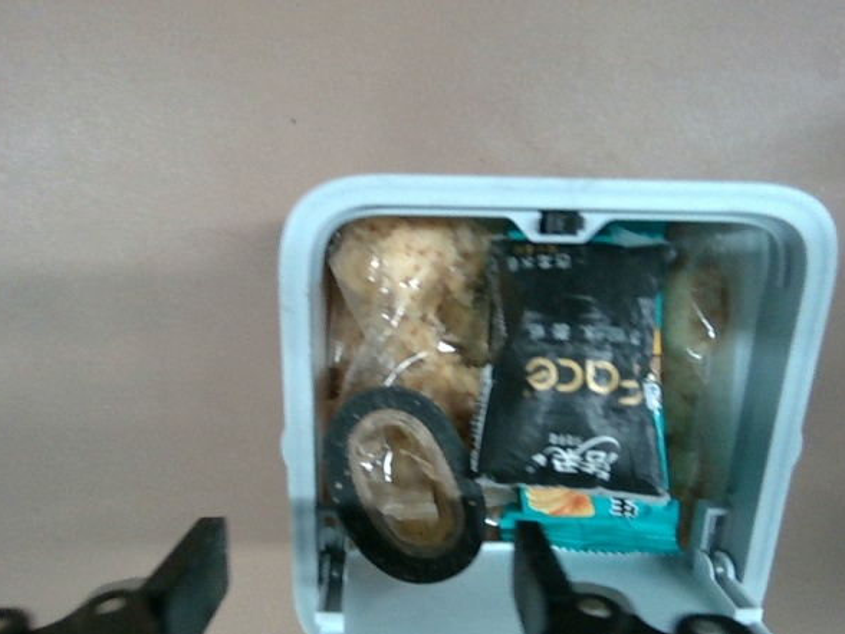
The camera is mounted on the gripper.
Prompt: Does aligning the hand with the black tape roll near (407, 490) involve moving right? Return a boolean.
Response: True

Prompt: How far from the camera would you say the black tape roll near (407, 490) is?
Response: Approximately 167 mm.

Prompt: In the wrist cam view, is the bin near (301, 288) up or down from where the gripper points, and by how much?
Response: 80 mm up.

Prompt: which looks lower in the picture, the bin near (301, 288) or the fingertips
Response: The fingertips.

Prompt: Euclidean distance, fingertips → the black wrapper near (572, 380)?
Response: Approximately 80 mm.

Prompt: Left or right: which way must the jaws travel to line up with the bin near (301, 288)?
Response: Left.

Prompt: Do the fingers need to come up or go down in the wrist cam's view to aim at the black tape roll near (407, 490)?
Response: Up.

